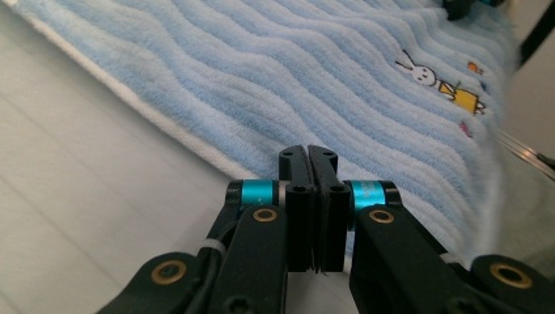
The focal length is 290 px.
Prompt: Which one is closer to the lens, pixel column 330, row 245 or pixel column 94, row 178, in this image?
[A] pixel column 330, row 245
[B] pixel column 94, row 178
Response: [A] pixel column 330, row 245

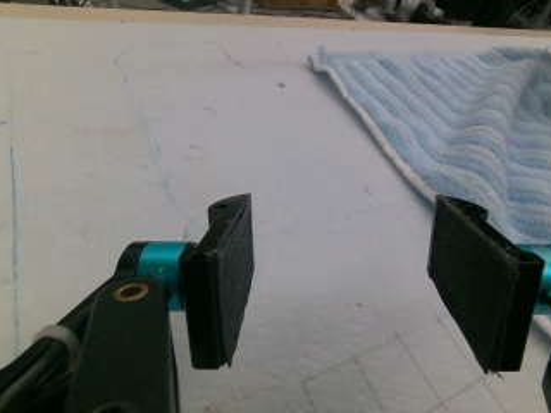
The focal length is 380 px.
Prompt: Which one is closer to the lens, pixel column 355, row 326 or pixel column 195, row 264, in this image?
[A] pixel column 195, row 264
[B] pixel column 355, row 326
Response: [A] pixel column 195, row 264

